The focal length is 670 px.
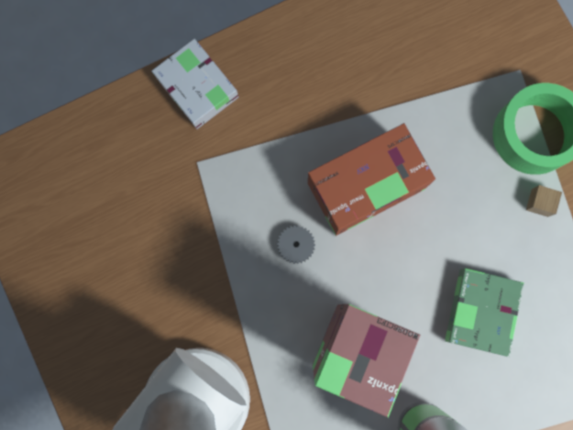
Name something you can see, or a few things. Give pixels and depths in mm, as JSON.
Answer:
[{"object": "block", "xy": [544, 201], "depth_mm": 790}, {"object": "gear", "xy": [291, 239], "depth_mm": 804}, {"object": "box", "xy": [195, 83], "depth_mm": 823}]

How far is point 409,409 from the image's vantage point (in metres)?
0.77

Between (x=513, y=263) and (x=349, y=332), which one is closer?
(x=349, y=332)

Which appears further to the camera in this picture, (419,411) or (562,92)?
(562,92)

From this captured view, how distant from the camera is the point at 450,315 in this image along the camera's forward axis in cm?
79.9

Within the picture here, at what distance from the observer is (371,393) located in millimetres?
591

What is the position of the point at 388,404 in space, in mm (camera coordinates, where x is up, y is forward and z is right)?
(-168, 589, 90)

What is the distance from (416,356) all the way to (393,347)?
0.22 metres

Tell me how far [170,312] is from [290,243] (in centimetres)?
16.8

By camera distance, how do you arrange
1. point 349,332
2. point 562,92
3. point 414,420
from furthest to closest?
point 562,92, point 414,420, point 349,332

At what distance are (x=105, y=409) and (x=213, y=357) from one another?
0.498 ft

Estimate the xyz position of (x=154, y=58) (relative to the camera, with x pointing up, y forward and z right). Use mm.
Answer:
(383, 1631, -322)

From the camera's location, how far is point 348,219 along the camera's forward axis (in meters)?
0.75

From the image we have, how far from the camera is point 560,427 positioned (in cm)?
78.4

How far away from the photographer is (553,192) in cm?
79.1

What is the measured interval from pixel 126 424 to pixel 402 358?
0.905 ft

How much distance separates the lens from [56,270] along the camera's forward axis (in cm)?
82.5

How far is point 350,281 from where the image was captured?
81.1 centimetres
